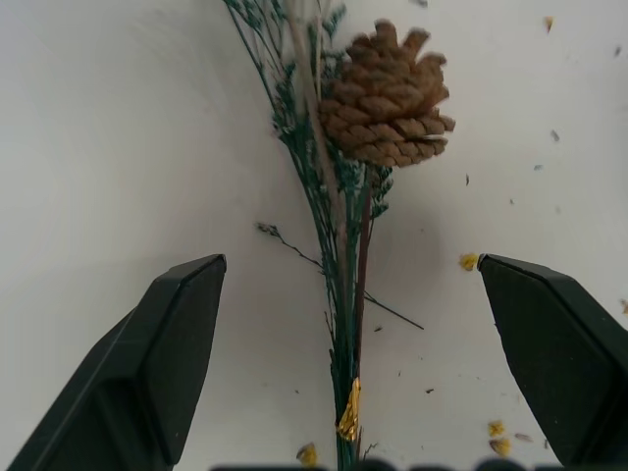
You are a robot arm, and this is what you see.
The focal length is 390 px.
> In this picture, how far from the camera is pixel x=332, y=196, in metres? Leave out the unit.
0.120
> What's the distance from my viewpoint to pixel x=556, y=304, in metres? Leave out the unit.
0.073
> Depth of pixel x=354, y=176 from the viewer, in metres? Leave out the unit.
0.109
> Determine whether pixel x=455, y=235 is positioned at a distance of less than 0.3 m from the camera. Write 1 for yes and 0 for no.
1
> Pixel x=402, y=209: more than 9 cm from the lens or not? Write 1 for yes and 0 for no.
1
